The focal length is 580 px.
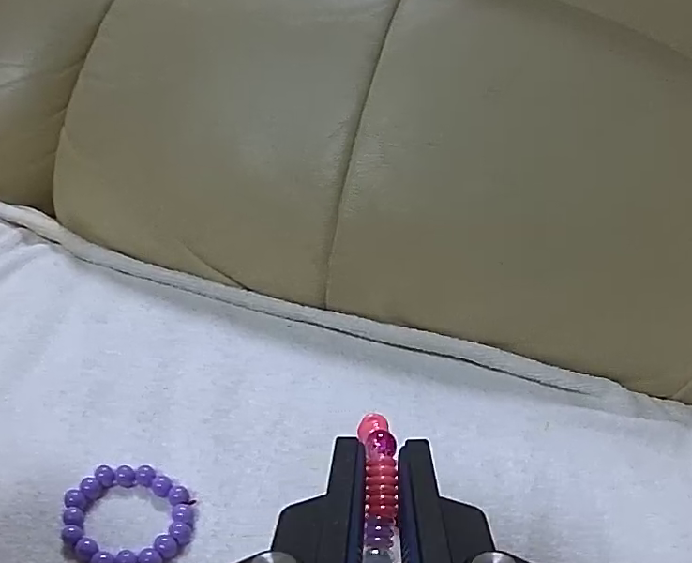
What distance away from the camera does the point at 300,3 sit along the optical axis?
0.375m

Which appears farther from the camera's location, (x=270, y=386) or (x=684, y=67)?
(x=684, y=67)

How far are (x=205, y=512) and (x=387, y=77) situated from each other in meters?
0.274

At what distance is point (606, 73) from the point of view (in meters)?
0.360

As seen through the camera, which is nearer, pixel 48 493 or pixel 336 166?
pixel 48 493

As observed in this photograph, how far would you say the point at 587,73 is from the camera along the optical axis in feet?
1.175

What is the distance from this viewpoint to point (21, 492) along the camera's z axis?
0.209 m

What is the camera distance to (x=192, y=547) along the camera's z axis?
0.683 ft

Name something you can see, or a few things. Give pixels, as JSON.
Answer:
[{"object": "pastel pink-and-lilac bead bracelet", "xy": [379, 488]}]

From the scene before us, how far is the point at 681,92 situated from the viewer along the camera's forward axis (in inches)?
14.36

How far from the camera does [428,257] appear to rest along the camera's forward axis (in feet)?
1.143

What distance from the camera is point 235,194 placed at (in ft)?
1.186

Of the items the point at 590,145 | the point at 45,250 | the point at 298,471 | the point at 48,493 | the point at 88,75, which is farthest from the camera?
the point at 88,75

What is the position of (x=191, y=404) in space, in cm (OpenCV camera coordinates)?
(-7.8, 6.1, 27.8)

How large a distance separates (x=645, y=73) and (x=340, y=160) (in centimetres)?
23.7

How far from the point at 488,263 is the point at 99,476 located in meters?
0.249

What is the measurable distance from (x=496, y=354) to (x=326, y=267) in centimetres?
12.0

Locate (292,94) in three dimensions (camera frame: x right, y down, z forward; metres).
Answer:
(-0.036, -0.121, 0.359)
